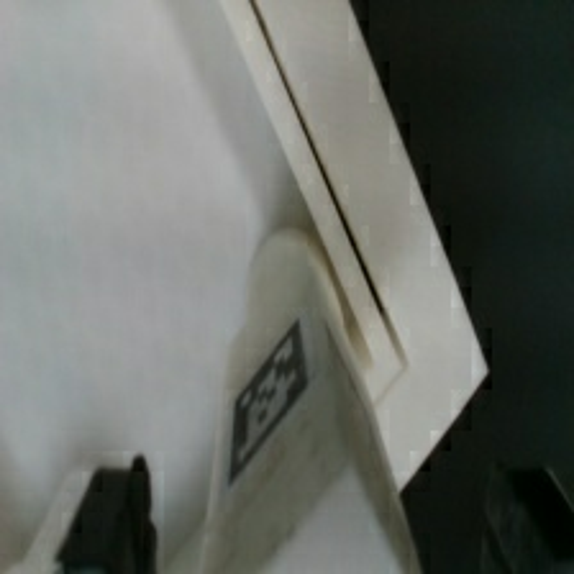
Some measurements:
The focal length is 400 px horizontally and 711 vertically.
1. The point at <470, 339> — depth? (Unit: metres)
0.138
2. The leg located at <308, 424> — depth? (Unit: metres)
0.074
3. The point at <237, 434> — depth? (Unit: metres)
0.091
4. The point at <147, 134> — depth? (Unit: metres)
0.141
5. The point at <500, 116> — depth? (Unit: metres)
0.152
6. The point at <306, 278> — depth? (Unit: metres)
0.117
